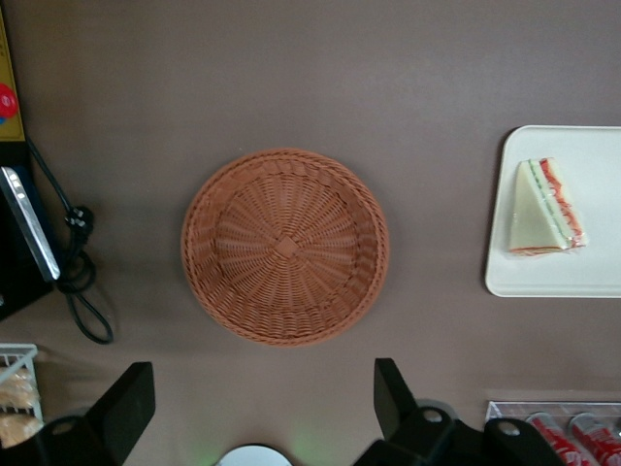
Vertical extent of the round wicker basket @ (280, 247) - 5.9 cm
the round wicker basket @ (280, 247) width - 29.3 cm
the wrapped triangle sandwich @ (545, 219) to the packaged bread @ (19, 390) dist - 87.1 cm
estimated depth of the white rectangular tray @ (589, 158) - 56.0 cm
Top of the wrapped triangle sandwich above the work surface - 5.4 cm
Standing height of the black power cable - 2.5 cm
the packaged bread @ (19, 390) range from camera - 61.5 cm
